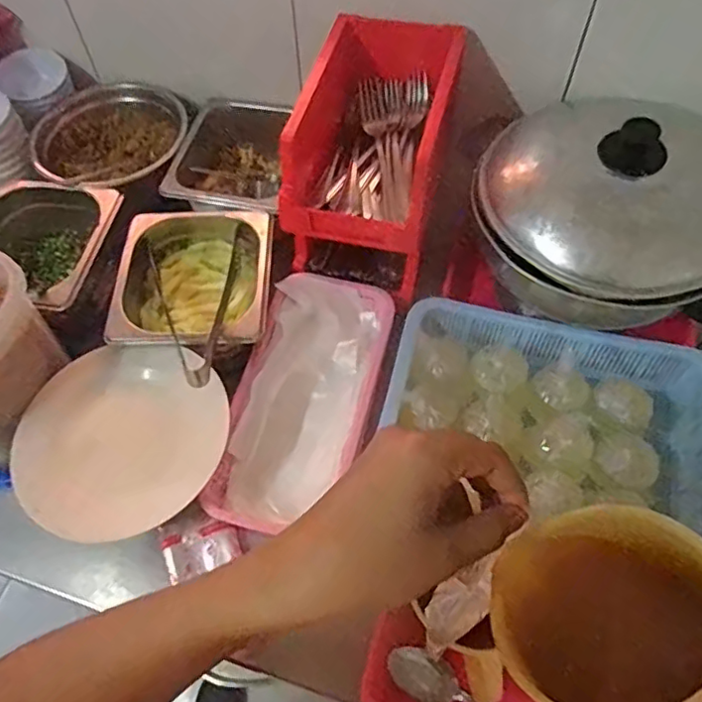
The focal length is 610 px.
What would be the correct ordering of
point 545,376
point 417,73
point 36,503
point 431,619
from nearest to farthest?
point 431,619 → point 36,503 → point 545,376 → point 417,73

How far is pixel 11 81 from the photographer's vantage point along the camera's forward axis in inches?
30.76

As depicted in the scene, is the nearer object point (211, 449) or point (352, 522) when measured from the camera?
point (352, 522)

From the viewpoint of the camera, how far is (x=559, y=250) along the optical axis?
53.3 centimetres

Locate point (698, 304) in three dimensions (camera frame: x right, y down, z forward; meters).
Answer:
(0.306, -0.041, 0.552)

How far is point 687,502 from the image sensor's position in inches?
22.81

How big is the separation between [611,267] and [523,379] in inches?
5.30

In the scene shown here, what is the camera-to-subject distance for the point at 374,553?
10.79 inches

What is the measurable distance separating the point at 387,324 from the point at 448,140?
8.39 inches

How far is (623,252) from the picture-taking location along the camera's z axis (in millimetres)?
517

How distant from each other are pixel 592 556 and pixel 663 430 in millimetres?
380

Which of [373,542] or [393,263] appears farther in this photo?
[393,263]

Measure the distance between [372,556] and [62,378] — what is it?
17.19 inches

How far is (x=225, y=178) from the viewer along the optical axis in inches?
29.48

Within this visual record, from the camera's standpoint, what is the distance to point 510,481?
31.6cm

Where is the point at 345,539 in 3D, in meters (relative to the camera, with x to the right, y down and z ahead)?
(-0.003, 0.086, 0.276)

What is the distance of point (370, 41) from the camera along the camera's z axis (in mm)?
627

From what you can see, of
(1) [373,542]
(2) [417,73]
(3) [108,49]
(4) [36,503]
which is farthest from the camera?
(3) [108,49]

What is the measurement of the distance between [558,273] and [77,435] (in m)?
0.46

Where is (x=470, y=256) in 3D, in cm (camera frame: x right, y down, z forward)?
(13.5, -10.7, 69.3)

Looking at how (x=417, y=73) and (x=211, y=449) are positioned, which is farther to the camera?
(x=417, y=73)

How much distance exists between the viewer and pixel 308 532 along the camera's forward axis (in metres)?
0.28

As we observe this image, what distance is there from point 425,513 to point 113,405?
1.289 feet
